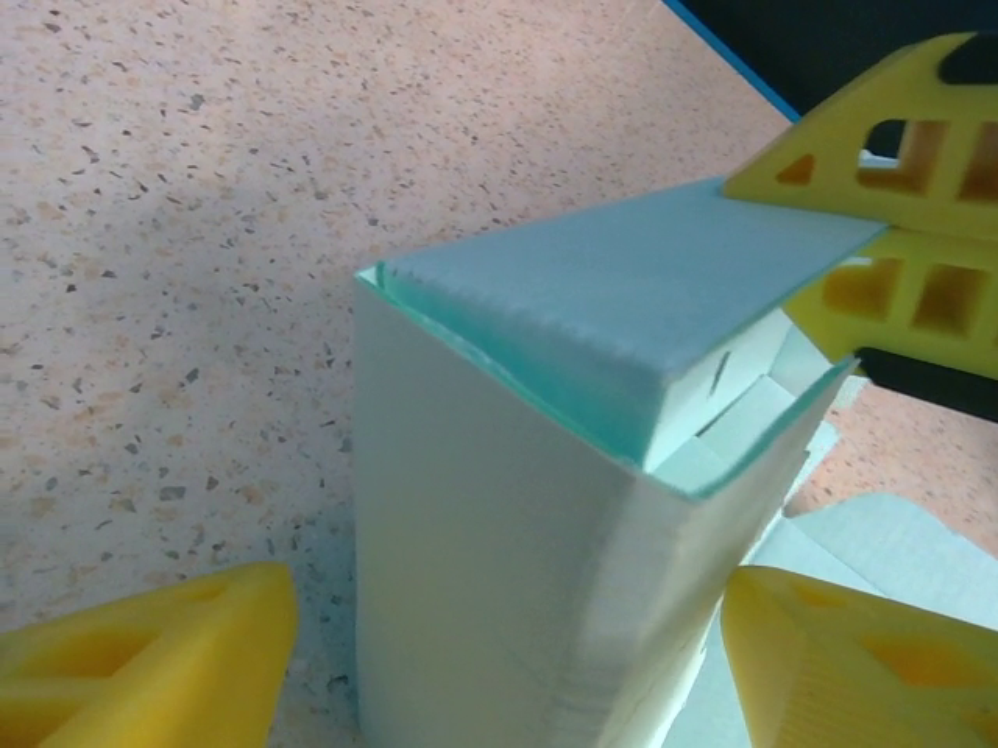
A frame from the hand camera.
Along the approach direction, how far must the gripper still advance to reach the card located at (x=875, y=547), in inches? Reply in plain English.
In the gripper's forward direction, the gap from the tips to the card located at (x=875, y=547) measures 4.3 in.
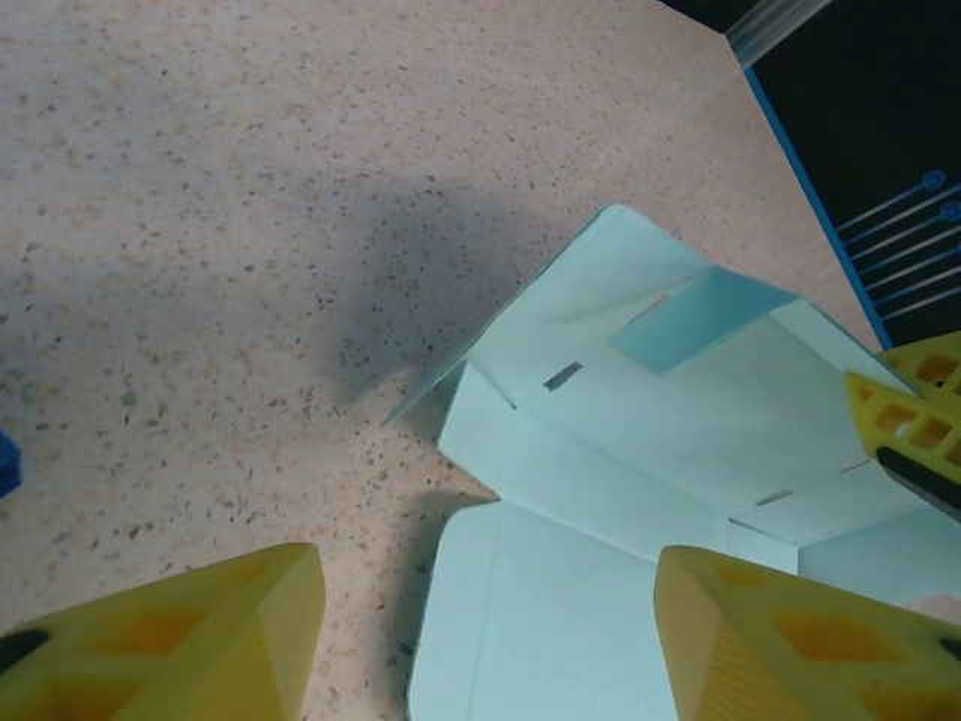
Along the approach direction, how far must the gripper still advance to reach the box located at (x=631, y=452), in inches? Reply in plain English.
In the gripper's forward direction, the gap from the tips to the box located at (x=631, y=452) measures 6.2 in.
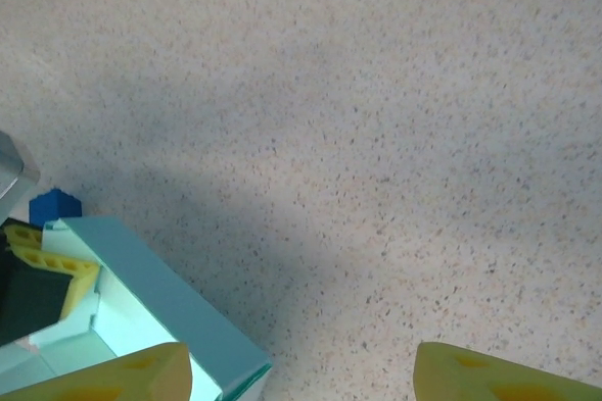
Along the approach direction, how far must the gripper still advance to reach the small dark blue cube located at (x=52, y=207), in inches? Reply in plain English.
In the gripper's forward direction, the gap from the tips to the small dark blue cube located at (x=52, y=207) measures 10.3 in.
